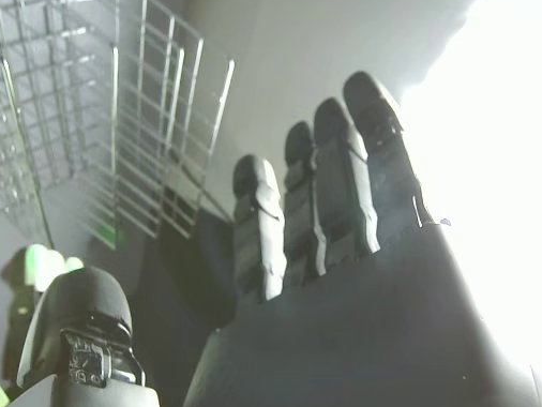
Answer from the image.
Q1. Could you check if pixel (533,139) is closer to the camera than 500 millimetres?
A1. Yes.

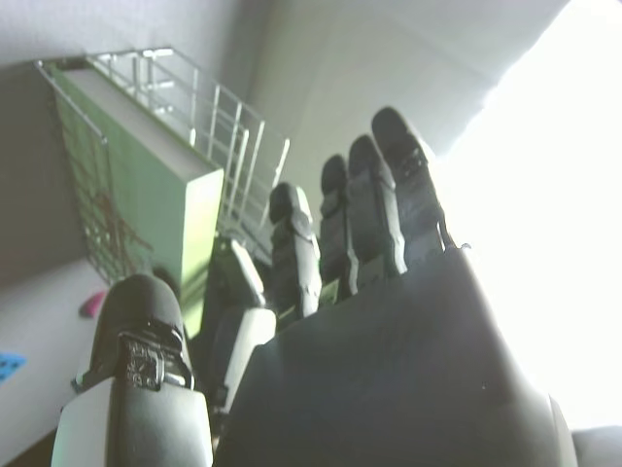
Q2. Could you check if pixel (498,149) is closer to the camera than 650 millimetres?
A2. Yes.

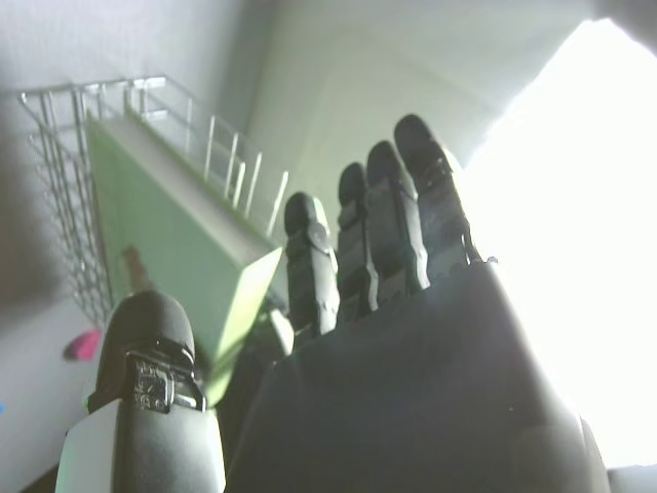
Q3. Could you check if pixel (40,19) is closer to the camera than 100 millimetres?
A3. No.

